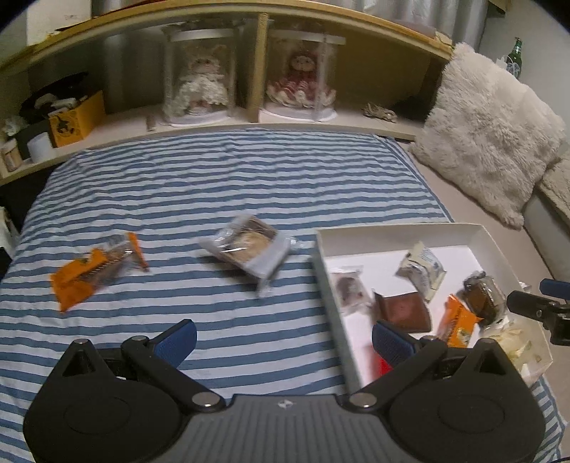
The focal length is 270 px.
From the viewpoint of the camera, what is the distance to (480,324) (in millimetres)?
291

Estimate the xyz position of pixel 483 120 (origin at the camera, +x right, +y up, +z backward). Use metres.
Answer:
(0.434, 0.305, -0.399)

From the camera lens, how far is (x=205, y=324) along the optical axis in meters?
0.260

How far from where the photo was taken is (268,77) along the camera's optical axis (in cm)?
51.0

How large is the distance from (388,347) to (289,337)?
0.160 m

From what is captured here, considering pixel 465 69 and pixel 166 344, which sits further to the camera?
pixel 465 69

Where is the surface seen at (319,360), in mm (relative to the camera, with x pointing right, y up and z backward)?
(36, -103, -257)

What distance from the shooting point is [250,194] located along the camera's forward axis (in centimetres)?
38.1

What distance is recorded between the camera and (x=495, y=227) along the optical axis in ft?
1.545

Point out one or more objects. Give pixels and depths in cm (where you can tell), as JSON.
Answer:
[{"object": "brown pouch", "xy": [404, 311], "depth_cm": 28.3}, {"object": "clear-wrapped cookie tray", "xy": [246, 249]}, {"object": "wooden shelf", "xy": [249, 121], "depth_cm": 51.0}, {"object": "orange wrapper", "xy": [94, 272], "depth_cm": 24.1}, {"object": "white box", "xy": [392, 230], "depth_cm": 33.1}]

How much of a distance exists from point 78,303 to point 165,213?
17.0 centimetres

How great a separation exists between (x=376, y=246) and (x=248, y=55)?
0.447 meters

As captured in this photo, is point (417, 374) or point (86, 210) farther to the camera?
point (86, 210)

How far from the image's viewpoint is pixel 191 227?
1.075 ft

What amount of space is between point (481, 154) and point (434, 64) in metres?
0.496

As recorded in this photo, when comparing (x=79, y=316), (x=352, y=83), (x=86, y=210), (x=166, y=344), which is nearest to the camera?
(x=166, y=344)

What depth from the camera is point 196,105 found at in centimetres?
47.1

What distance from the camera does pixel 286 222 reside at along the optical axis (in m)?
0.361
